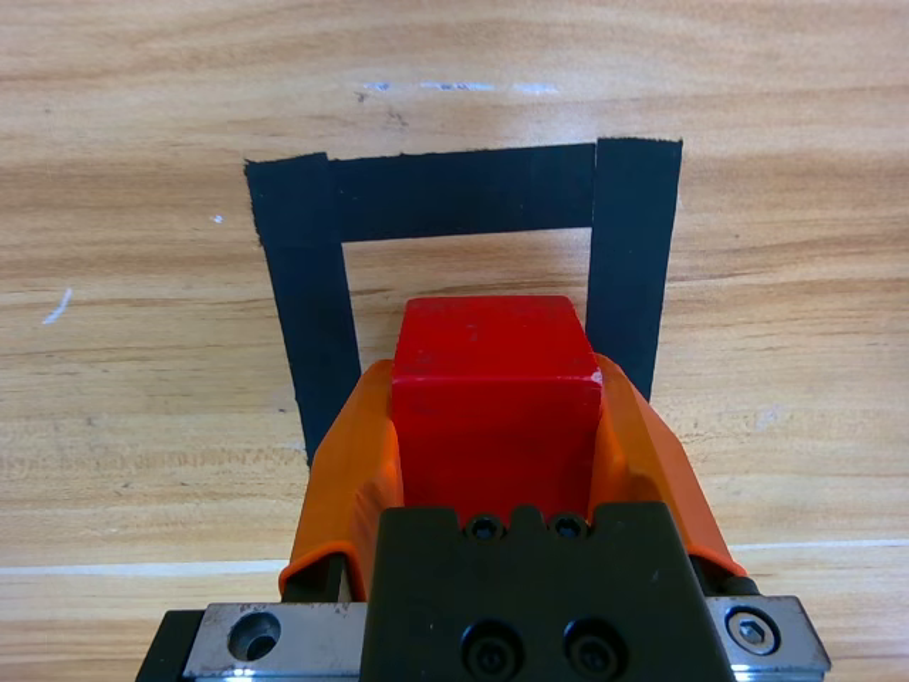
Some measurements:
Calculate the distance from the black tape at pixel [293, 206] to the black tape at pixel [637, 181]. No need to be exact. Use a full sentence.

Going straight from the black tape at pixel [293, 206] to the black tape at pixel [637, 181] covers 3 inches.

